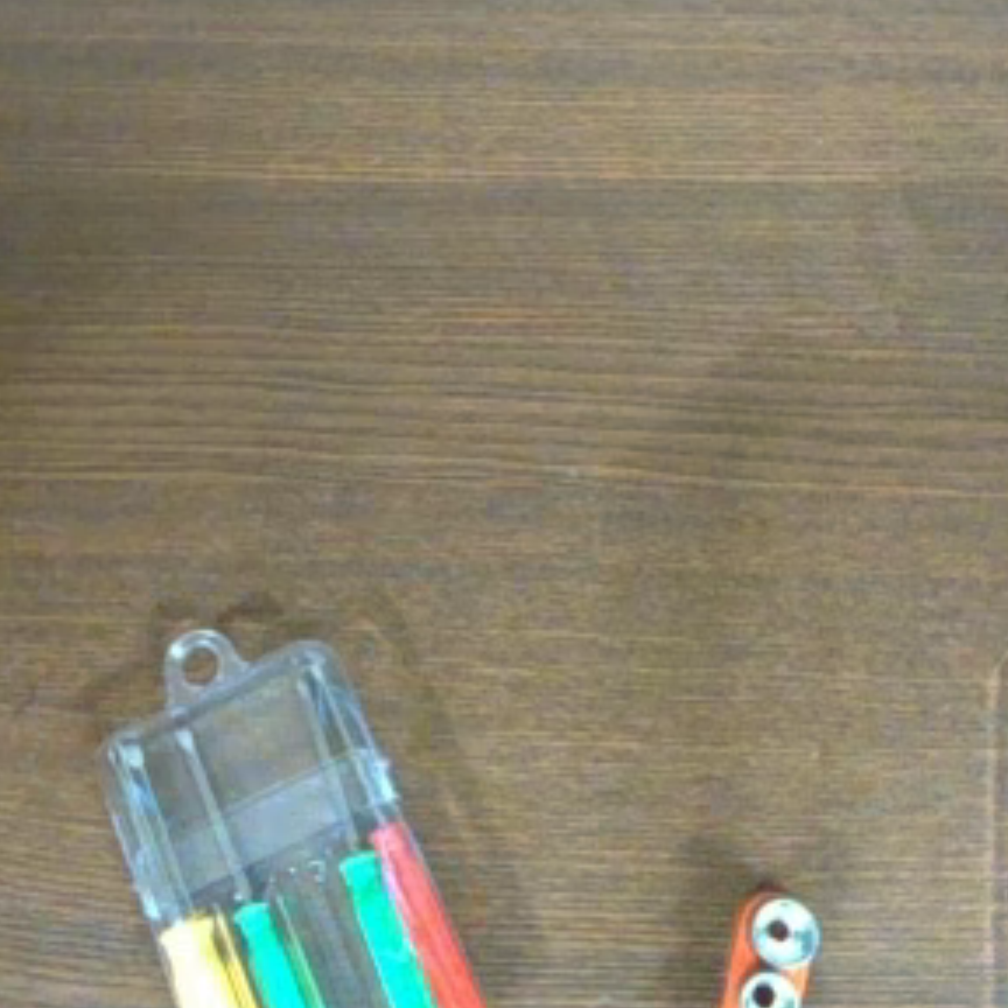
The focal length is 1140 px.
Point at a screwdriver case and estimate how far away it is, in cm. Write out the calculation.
Position in the image: (313, 950)
Opposite edges: (143, 913), (400, 819)
Size in pixels = √((400 - 143)² + (913 - 819)²) = 274 px
True size ≈ 7.4 cm
Distance = focal length × true size / size in pixels = 1140 × 7.4 / 274 = 30.8 cm
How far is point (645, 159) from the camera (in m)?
0.38
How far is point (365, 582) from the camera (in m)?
0.34
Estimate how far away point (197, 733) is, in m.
0.32
